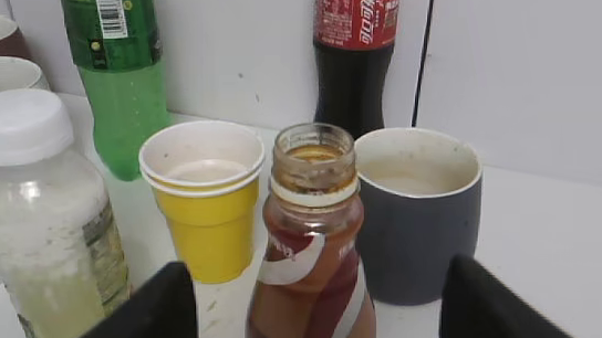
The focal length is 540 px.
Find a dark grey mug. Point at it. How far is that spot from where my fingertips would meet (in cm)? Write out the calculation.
Where the fingertips would meet: at (322, 304), depth ≈ 12.1 cm
Dark grey mug: at (419, 175), depth ≈ 34.8 cm
Ahead = object depth − fingertip depth = 34.8 − 12.1 = 22.7 cm
Right of the fingertips ≈ 6.0 cm
Down from the fingertips ≈ -3.6 cm
Straight-line distance = √(ahead² + right² + down²) = √(22.7² + 6.0² + (-3.6)²) = 23.8 cm
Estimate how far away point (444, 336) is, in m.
0.12
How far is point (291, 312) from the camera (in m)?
0.20
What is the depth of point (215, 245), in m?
0.32
